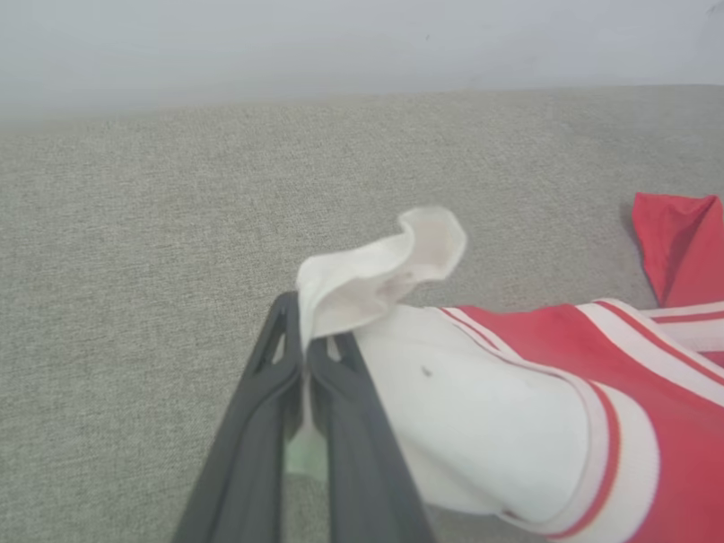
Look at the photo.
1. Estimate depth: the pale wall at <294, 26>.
430 mm
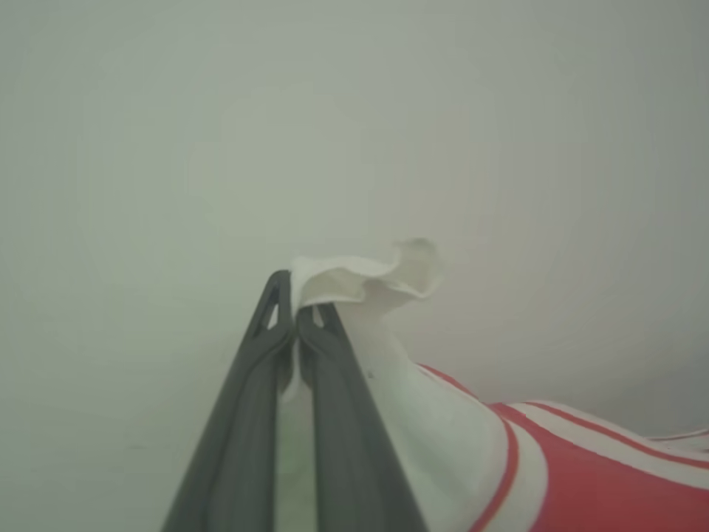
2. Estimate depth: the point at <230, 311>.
244 mm
